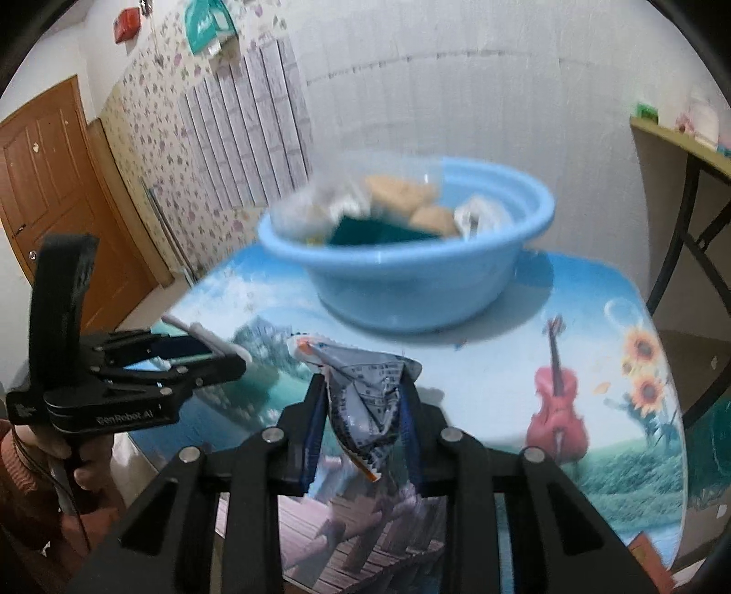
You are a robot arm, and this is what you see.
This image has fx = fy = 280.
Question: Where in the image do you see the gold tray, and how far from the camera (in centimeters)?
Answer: This image doesn't seem to have a gold tray in it.

